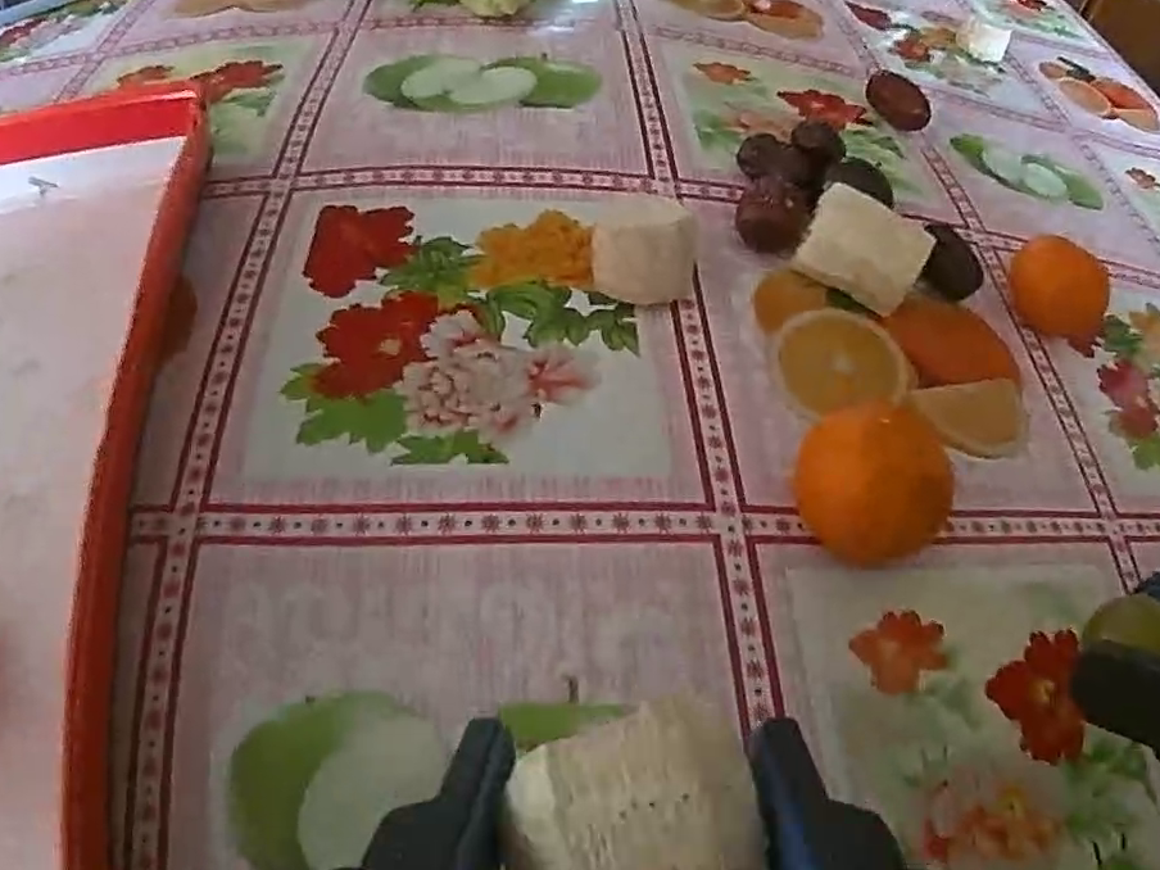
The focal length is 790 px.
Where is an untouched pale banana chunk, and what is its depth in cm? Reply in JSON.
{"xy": [635, 838], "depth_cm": 9.0}
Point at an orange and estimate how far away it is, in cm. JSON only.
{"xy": [870, 467], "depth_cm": 15.7}
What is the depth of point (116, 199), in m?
0.194
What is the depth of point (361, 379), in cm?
17.7
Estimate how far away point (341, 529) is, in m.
0.158
